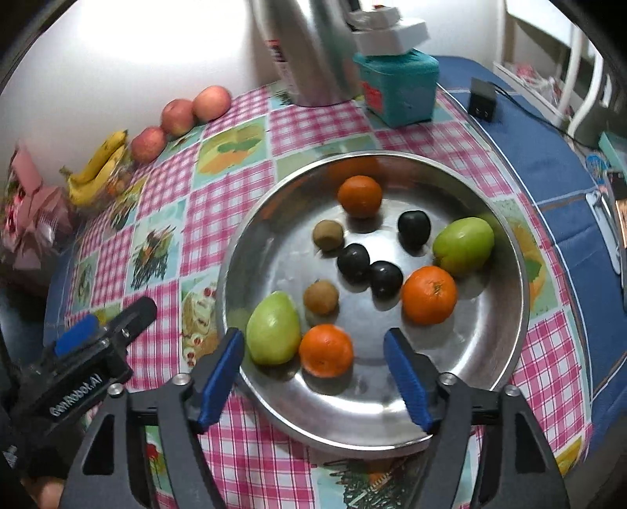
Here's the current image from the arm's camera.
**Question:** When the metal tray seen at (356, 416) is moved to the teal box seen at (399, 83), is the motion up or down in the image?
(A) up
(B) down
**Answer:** A

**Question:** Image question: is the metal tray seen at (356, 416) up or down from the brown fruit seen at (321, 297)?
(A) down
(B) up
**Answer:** A

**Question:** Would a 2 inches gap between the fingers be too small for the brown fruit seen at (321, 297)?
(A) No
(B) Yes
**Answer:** A

